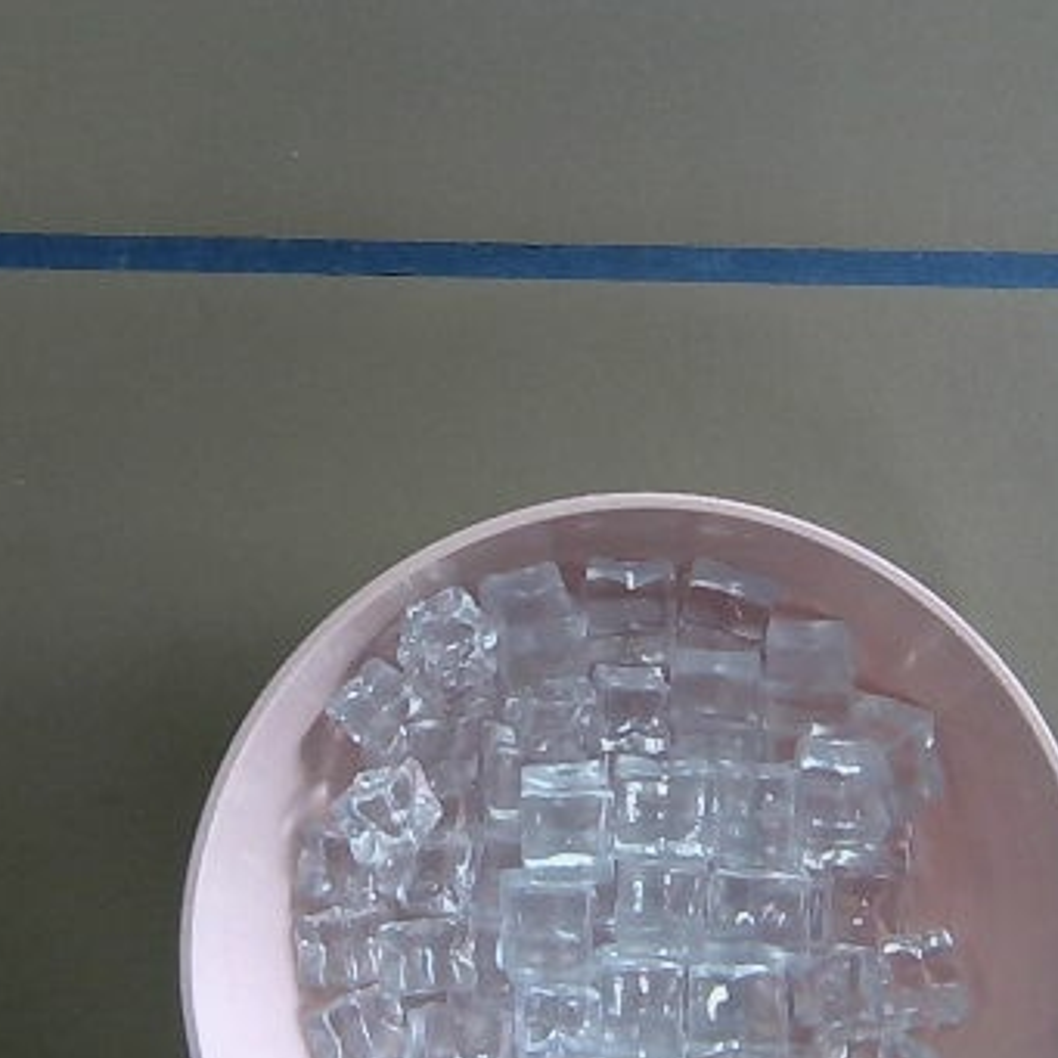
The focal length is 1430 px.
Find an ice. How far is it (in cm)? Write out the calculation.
Position in the image: (355, 1037)
Endpoints: (312, 1051), (402, 1017)
Size in pixels = √((402 − 312)² + (1051 − 1017)²) = 96 px
Physical size ≈ 2.3 cm
Distance from the camera = focal length × physical size / size in pixels = 1430 × 2.3 / 96 = 34.3 cm
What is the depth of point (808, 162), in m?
0.407
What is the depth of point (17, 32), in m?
0.407
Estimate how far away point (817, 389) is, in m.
0.407
